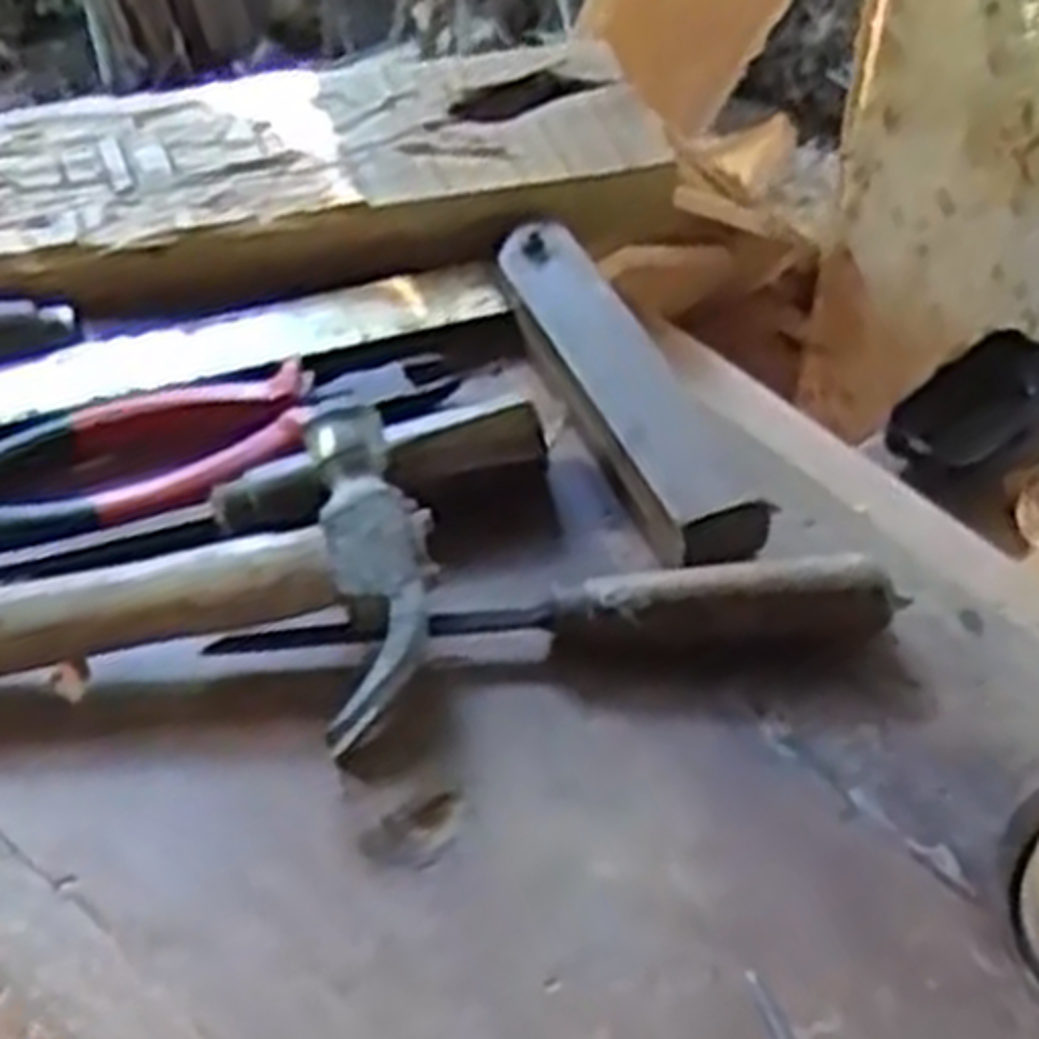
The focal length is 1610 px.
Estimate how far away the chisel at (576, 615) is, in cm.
56.8
